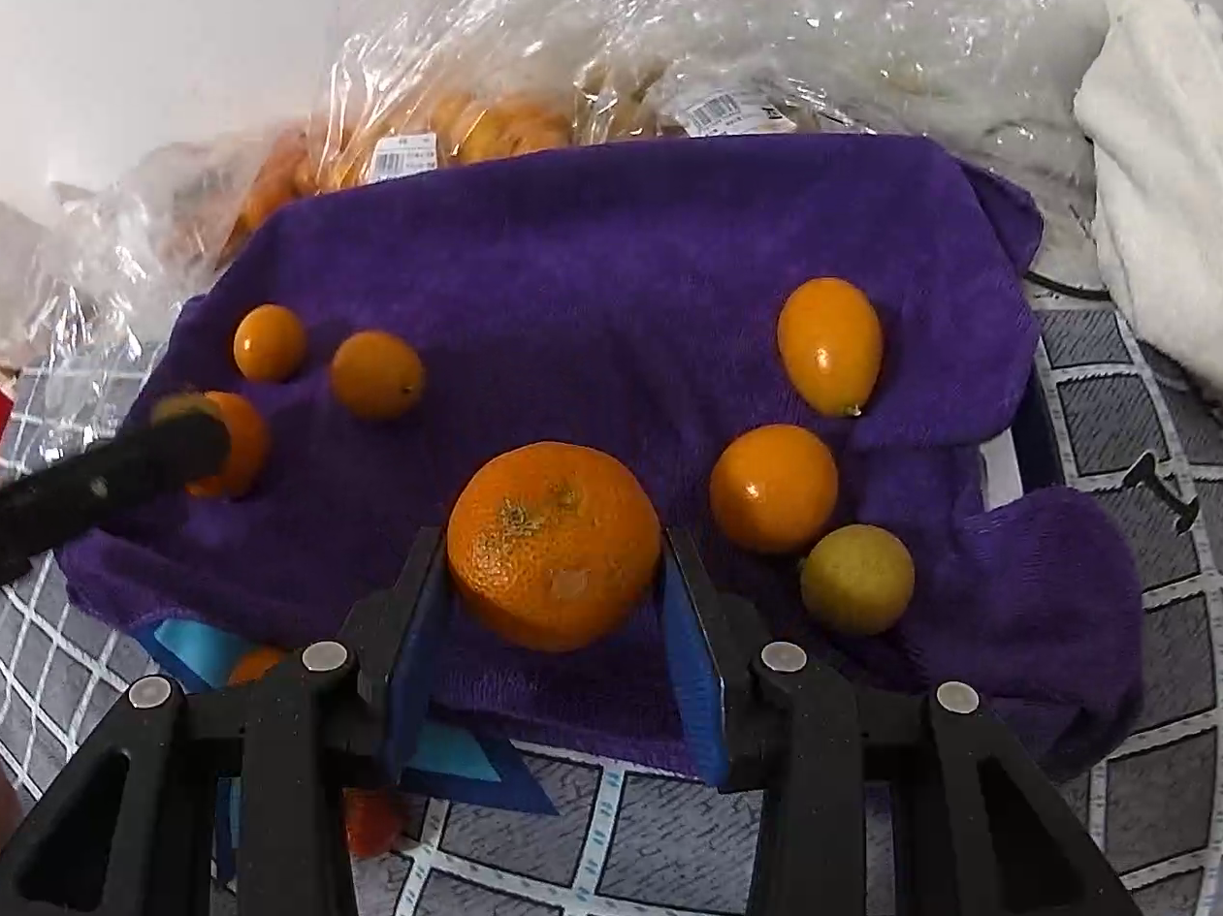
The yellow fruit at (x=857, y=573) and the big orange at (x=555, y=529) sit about 6.7cm from each other.
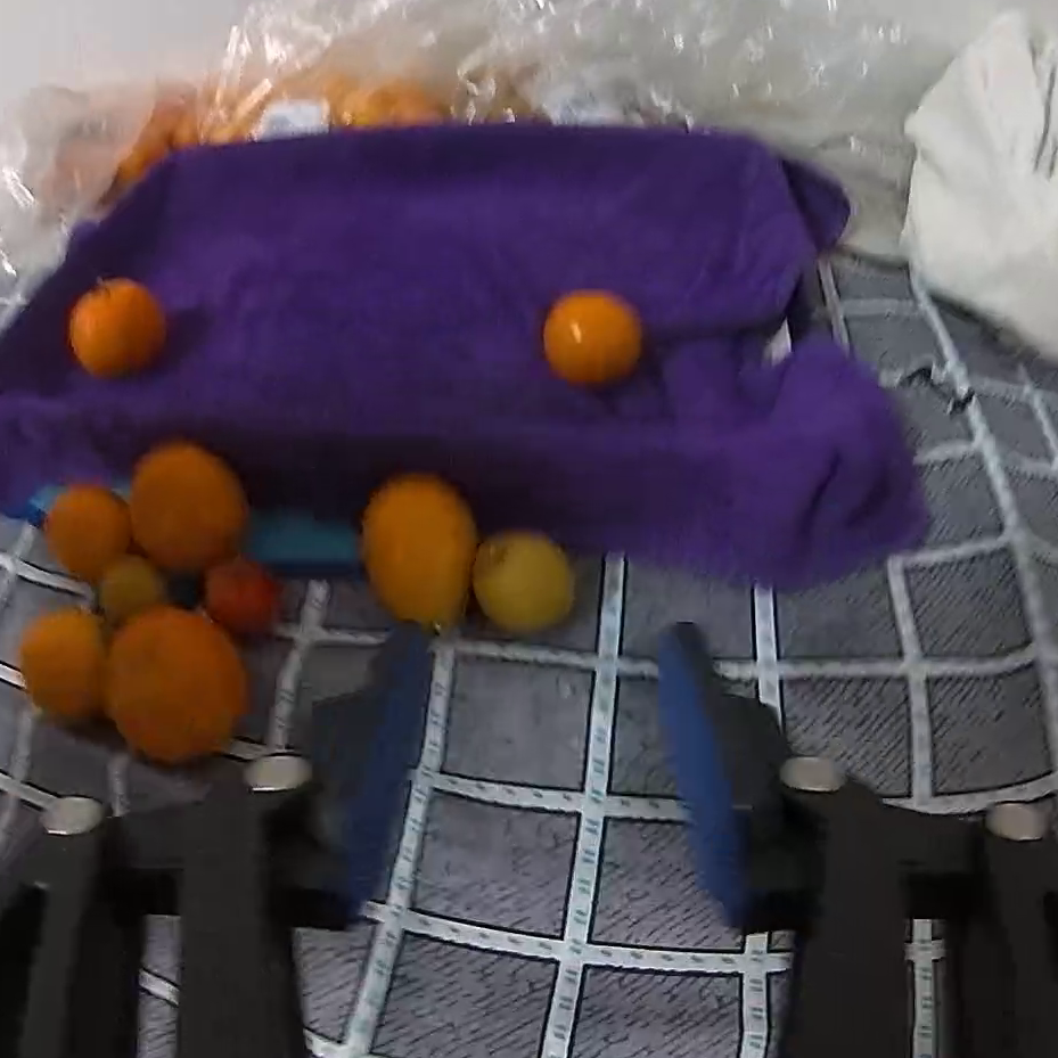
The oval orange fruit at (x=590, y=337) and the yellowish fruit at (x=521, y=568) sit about 8.4cm from each other.
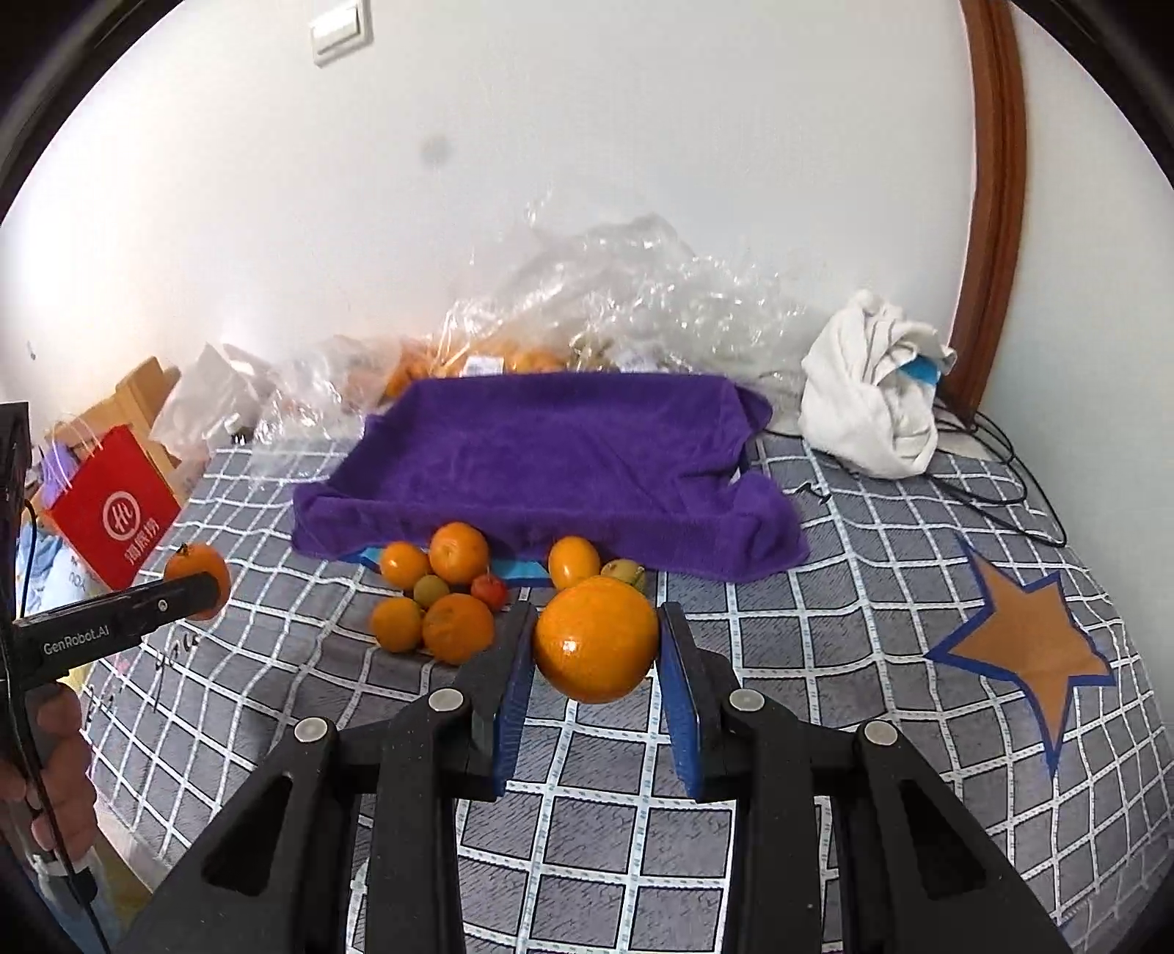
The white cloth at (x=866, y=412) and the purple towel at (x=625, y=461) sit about 20.4cm from each other.
